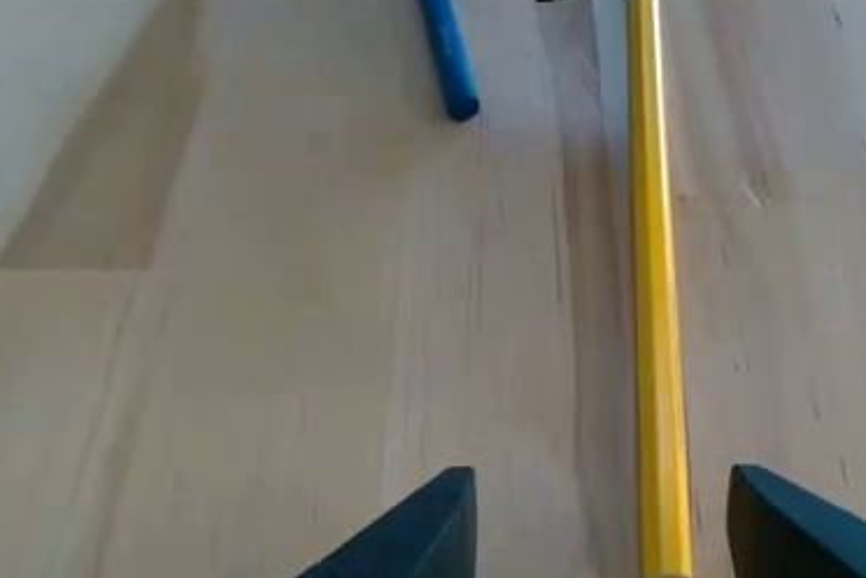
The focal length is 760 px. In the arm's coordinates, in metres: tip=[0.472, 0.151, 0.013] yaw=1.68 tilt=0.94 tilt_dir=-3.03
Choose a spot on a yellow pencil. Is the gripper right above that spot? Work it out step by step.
Yellow pencil: at (657, 339)
Where the gripper would land: (607, 535)
Error right in the picture ≈ 0.011 m
Error up in the picture ≈ 0.036 m
Picture right, in the arm's axes = (cos(yaw), sin(yaw)) = (cos(1.68), sin(1.68)) = (-0.109, 0.994)
Picture up, in the arm's axes = (-sin(yaw), cos(yaw)) = (-0.994, -0.109)
Move = error right × picture right + error up × picture up = 0.011 × (-0.109, 0.994) + 0.036 × (-0.994, -0.109) = (-0.037, 0.007) m
Target = tip + move = (0.472, 0.151) + (-0.037, 0.007) = (0.435, 0.158) m
Length of the move = √((-0.037)² + 0.007²) = 0.038 m
Lined up (within 0.02 m)? 0.038 ≥ 0.02, so no
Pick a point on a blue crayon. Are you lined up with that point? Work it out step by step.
Blue crayon: at (450, 59)
Where the gripper would land: (607, 535)
Error right in the picture ≈ -0.031 m
Error up in the picture ≈ 0.109 m
Picture right, in the arm's axes = (cos(yaw), sin(yaw)) = (cos(1.68), sin(1.68)) = (-0.109, 0.994)
Picture up, in the arm's axes = (-sin(yaw), cos(yaw)) = (-0.994, -0.109)
Move = error right × picture right + error up × picture up = -0.031 × (-0.109, 0.994) + 0.109 × (-0.994, -0.109) = (-0.105, -0.043) m
Target = tip + move = (0.472, 0.151) + (-0.105, -0.043) = (0.367, 0.108) m
Length of the move = √((-0.105)² + (-0.043)²) = 0.113 m
Lined up (within 0.02 m)? 0.113 ≥ 0.02, so no
